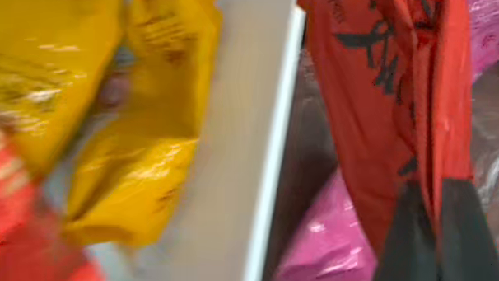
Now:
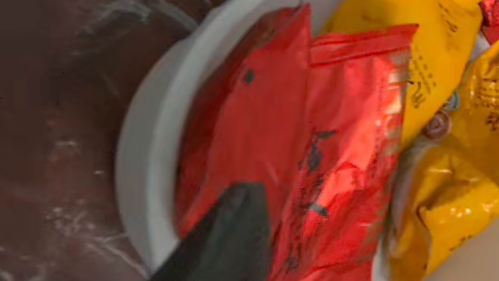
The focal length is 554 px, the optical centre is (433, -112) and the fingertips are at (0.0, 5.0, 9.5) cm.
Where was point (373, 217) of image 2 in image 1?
[47, 237]
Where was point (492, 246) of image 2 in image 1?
[214, 172]
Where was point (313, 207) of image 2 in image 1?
out of view
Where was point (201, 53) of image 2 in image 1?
out of view
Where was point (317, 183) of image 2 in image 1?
out of view
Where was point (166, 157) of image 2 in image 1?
out of view
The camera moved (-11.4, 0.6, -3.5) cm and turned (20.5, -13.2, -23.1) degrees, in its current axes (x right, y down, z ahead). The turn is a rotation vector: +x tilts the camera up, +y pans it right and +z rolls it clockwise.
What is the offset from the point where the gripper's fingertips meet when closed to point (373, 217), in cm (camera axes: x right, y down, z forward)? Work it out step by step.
Match in image 1: (47, 237)
Lens distortion: small
Corrected for the turn = (47, 237) rotated by (-20.5, 13.2, 23.1) degrees = (-10, 298)
Parallax in x = -10 - 373 = -383 px
Pixels from centre = -10 - 433 = -443 px
Depth = (focal length · move right - pixels from centre · move ahead) / parallax = (554 · (-11.4) - (-443) · (-3.5)) / (-383) = (-6315.6 - 1550.5) / (-383) = -7866.1 / (-383) = 20.5 cm
Right of the camera ≈ -2.2 cm
Down from the camera ≈ 11.4 cm
From the fingertips = (right, down, depth) - fingertips = (-2.2, 11.4, 20.5) - (0.0, 5.0, 9.5) = (-2.2, 6.4, 11.0) cm
Between the fingers? no
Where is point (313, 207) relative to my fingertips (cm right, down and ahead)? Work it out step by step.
Match in image 1: out of view, so can't triangulate
Depth ≈ 18.8 cm
Right of the camera ≈ -4.1 cm
Down from the camera ≈ 10.1 cm
From the fingertips = (right, down, depth) - fingertips = (-4.1, 10.1, 18.8) - (0.0, 5.0, 9.5) = (-4.1, 5.1, 9.3) cm
Between the fingers? no
